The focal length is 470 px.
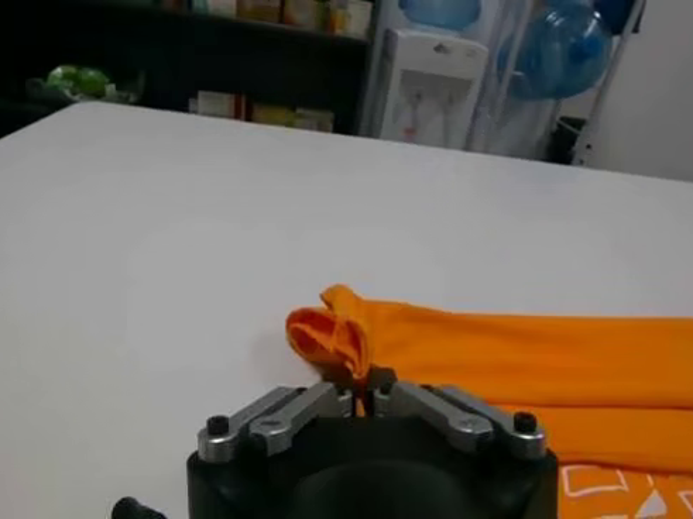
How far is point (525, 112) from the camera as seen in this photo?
191.3cm

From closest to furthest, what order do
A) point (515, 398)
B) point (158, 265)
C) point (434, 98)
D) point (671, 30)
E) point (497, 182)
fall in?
point (515, 398), point (158, 265), point (497, 182), point (434, 98), point (671, 30)

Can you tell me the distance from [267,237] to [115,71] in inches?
70.54

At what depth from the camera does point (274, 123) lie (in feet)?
5.80

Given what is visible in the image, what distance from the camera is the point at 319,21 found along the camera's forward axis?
1623 millimetres

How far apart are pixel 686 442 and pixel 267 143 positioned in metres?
0.46

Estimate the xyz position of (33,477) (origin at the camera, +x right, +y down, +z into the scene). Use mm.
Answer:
(-112, 78, 160)

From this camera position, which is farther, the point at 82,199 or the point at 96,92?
the point at 96,92

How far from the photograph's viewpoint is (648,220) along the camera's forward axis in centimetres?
50.3

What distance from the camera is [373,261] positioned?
0.33m

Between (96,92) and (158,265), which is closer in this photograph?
(158,265)

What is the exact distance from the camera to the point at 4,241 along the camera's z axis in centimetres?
28.4

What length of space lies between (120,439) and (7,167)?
31.6 cm

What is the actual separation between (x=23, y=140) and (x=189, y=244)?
0.837 ft

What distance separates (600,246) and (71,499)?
43.2cm

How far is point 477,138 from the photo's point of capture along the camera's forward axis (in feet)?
6.40

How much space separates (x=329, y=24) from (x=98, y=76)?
31.86 inches

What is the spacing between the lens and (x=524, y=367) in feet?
0.87

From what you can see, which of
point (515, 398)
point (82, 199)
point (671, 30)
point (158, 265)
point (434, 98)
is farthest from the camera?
point (671, 30)

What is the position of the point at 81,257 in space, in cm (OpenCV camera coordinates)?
(-16.5, -0.1, 28.3)

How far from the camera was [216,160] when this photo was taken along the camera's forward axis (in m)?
0.46

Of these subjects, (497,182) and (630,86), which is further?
(630,86)

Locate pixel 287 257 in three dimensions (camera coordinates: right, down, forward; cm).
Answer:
(-4.1, -0.1, 32.0)
